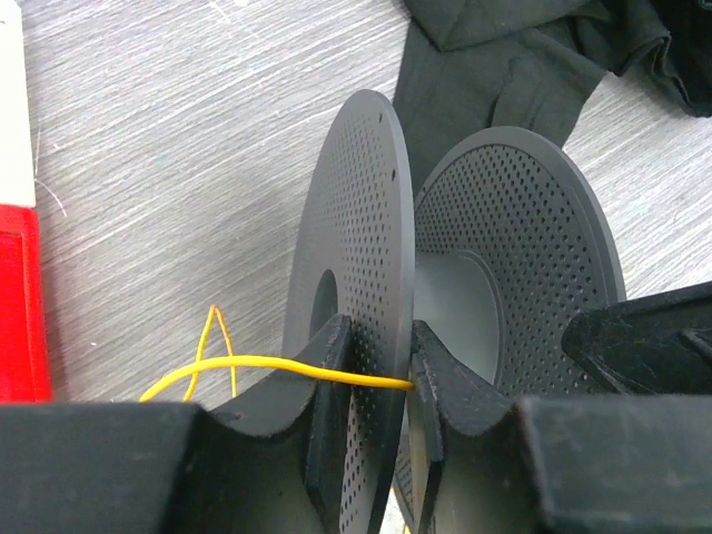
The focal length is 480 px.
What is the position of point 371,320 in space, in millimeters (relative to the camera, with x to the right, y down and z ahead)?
(4, 15, 132)

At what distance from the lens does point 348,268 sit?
0.158 meters

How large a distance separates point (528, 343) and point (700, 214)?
0.942ft

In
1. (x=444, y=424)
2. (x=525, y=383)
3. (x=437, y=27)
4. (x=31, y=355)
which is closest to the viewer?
(x=444, y=424)

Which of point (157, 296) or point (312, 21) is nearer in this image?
point (157, 296)

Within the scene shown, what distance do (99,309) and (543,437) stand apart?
1.036 feet

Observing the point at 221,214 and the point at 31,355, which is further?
the point at 221,214

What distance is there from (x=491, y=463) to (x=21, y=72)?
33.9cm

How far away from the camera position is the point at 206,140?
32.0 cm

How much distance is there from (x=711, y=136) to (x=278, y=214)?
356 mm

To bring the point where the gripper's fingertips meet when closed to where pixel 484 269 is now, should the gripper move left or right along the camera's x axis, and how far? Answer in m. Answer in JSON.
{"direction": "right", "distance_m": 0.051}

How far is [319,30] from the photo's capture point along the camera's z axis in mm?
340

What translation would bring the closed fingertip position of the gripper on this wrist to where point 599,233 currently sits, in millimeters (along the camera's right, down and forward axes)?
(76, -30, 9)

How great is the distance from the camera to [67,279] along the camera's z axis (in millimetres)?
298

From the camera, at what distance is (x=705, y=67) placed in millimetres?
316

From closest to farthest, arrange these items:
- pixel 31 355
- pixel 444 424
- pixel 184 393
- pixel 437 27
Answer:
pixel 444 424
pixel 31 355
pixel 184 393
pixel 437 27

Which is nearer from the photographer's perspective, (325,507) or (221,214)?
(325,507)

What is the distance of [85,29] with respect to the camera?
1.042 feet

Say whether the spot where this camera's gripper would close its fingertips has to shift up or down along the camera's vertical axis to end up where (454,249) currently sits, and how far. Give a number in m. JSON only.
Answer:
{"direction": "up", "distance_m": 0.027}

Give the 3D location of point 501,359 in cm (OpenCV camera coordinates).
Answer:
(6.1, 3.9, 19.7)

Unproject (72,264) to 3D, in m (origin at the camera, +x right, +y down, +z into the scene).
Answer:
(-0.171, -0.002, 0.300)

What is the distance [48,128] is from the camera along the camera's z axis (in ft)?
1.007

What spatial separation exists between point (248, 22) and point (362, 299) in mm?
271

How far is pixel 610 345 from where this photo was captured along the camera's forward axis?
0.126 meters

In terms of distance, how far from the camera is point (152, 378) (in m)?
0.298

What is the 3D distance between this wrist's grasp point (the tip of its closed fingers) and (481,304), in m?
0.077

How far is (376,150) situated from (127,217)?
0.718 feet
